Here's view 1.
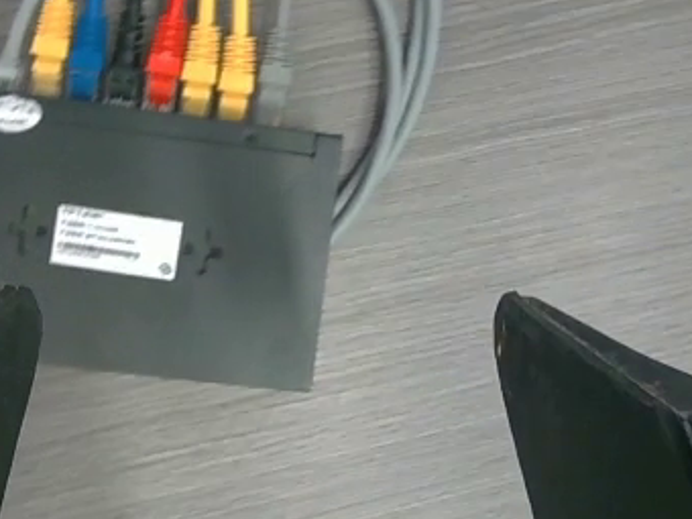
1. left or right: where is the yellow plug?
left
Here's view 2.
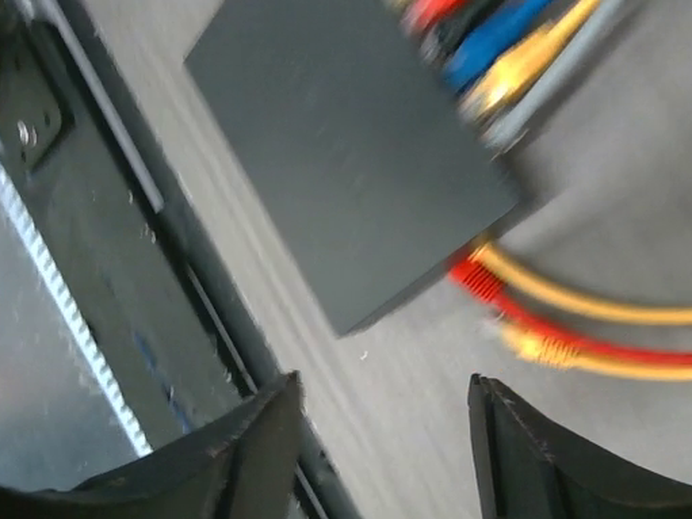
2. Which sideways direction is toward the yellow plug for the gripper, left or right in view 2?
right
